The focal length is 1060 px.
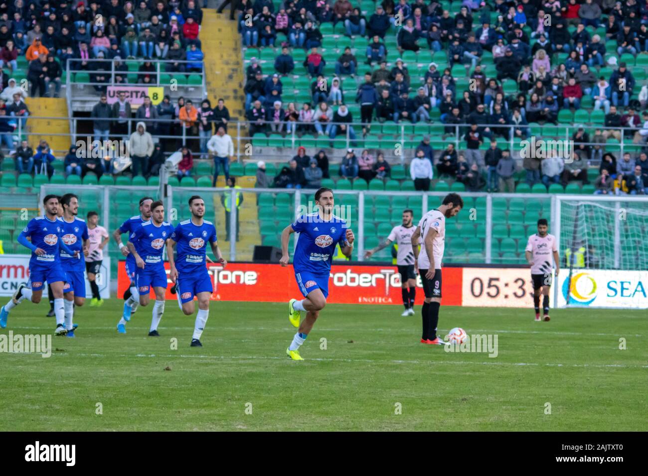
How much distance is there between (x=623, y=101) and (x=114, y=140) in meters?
16.6

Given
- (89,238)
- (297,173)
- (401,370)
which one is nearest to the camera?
(401,370)

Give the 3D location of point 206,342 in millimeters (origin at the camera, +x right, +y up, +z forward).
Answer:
(-1840, -1630, 16531)

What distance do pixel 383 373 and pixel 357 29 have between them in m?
27.6

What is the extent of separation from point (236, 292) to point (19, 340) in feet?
43.4

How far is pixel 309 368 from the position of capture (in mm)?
13000

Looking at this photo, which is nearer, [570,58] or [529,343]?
[529,343]

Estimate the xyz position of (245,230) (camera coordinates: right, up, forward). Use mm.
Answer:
(-2159, 214, 29312)

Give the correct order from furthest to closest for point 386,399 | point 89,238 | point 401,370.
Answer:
point 89,238 > point 401,370 > point 386,399

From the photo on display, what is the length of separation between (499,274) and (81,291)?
45.8 ft

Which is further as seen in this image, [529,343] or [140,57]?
[140,57]

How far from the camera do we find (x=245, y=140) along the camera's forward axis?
3534 cm

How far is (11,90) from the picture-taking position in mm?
34156

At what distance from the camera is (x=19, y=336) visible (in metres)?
16.6

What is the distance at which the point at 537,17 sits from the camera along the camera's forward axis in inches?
1500

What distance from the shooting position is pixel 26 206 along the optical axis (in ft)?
95.0

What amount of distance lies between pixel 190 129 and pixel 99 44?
16.6ft

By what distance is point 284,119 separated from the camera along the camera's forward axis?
34531mm

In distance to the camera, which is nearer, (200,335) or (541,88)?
(200,335)

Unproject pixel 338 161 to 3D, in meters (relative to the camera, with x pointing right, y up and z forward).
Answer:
(0.47, 2.46, 33.78)

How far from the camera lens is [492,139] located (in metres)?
31.6

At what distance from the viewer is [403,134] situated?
110ft

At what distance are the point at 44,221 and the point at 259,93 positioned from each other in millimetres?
18667
